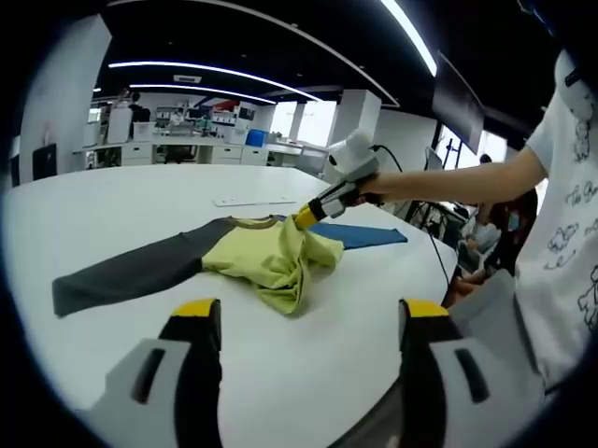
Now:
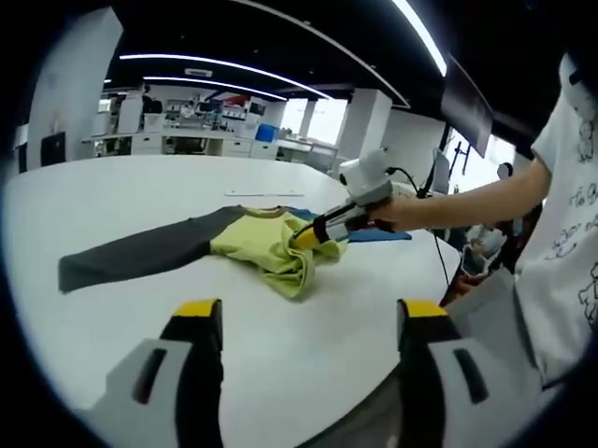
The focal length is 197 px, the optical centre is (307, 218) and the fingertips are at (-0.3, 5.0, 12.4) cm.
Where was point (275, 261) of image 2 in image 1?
[269, 277]
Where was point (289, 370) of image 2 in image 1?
[289, 387]
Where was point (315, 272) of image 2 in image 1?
[311, 284]
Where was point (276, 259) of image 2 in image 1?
[270, 273]
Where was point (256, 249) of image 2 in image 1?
[249, 265]
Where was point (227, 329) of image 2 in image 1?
[225, 334]
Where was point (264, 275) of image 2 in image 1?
[259, 291]
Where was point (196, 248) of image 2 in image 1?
[188, 266]
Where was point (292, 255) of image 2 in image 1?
[287, 267]
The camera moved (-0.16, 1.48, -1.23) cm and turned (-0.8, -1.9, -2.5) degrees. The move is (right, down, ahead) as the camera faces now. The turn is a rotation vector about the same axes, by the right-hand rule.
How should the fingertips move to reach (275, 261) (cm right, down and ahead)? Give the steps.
Match in image 1: (269, 277)
Lens distortion: too large to triangulate
Depth ≈ 28.9 cm
Right of the camera ≈ -4.8 cm
Down from the camera ≈ 6.6 cm
From the fingertips = (right, down, depth) − fingertips = (-4.8, 6.6, 28.9) − (-0.3, 5.0, 12.4) = (-4.5, 1.6, 16.5) cm
Between the fingers? no
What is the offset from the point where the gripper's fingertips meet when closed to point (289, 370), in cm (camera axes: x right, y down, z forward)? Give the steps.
Match in image 1: (289, 387)
Lens distortion: too large to triangulate
Depth ≈ 17.0 cm
Right of the camera ≈ -2.0 cm
Down from the camera ≈ 16.9 cm
From the fingertips = (right, down, depth) − fingertips = (-2.0, 16.9, 17.0) − (-0.3, 5.0, 12.4) = (-1.7, 11.9, 4.6) cm
Between the fingers? no
